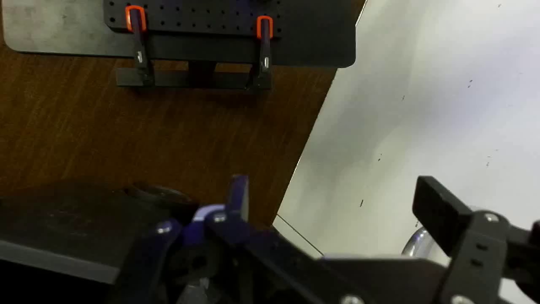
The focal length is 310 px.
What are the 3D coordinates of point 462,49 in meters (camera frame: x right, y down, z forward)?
(0.435, -0.238, 0.709)

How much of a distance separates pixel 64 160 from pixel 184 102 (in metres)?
0.477

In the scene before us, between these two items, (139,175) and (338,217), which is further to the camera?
(139,175)

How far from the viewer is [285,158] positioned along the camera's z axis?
134.2cm

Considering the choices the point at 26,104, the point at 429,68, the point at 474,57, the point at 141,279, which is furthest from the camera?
the point at 26,104

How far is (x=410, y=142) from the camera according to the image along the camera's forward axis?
75.5cm

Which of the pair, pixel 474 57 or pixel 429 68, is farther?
pixel 429 68

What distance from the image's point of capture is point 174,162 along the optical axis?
48.24 inches

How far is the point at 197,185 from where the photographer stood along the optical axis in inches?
49.46

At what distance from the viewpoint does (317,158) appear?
120.3 cm

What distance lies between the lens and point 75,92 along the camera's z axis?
1113 millimetres

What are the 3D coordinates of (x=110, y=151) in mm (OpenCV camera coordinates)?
(-608, -7, 1165)

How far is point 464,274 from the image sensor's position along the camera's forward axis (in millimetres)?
79

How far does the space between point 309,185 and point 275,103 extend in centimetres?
37.2

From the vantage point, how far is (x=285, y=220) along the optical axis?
1.275 meters

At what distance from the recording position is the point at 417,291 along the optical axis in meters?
0.083

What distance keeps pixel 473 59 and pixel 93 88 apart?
1.176m

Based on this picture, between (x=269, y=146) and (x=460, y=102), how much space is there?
780 millimetres

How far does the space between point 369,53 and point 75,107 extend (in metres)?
1.081

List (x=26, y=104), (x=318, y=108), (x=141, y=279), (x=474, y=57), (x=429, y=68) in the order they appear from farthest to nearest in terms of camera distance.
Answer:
(x=318, y=108)
(x=26, y=104)
(x=429, y=68)
(x=474, y=57)
(x=141, y=279)

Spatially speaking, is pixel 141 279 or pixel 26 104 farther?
pixel 26 104

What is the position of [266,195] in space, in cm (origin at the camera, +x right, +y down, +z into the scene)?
(-2.5, 18.3, 133.6)

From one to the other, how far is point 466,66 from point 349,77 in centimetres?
55.9
